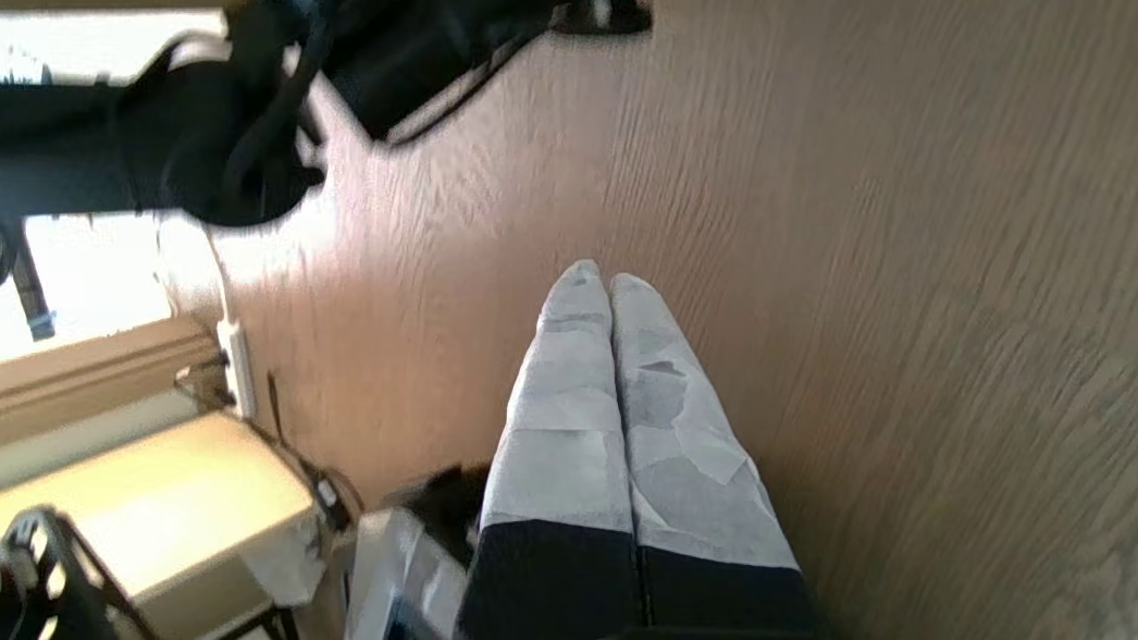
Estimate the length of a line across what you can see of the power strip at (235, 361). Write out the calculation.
True span: about 20.3 cm
Opposite edges: (228, 320), (246, 419)
Span in the image = sqrt((246 - 228)^2 + (419 - 320)^2) = 101 px
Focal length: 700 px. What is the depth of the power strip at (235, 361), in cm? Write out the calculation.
Distance = focal length * true span / span in the image = 700 * 20.3 / 101 = 140.7 cm
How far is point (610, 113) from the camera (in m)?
0.581
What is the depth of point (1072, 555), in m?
0.428
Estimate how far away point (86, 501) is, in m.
1.244
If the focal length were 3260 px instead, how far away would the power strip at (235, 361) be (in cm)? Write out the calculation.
Distance = focal length * true span / span in the image = 3260 * 20.3 / 101 = 655.2 cm
